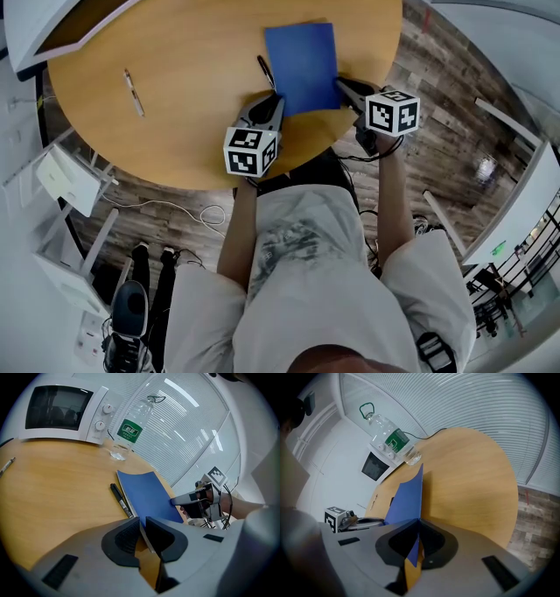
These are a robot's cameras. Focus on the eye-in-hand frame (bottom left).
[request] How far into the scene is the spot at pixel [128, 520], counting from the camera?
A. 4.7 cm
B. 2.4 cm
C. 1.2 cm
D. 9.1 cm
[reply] D
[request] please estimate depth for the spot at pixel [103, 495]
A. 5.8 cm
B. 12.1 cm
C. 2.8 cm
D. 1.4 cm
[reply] B
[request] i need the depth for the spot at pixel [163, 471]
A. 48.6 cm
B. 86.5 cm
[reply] B
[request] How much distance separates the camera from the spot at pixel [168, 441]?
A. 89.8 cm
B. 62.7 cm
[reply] B
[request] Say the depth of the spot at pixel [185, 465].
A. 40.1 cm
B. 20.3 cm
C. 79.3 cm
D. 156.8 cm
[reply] C
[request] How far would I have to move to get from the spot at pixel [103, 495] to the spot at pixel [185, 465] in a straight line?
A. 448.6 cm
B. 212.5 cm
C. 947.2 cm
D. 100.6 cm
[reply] D
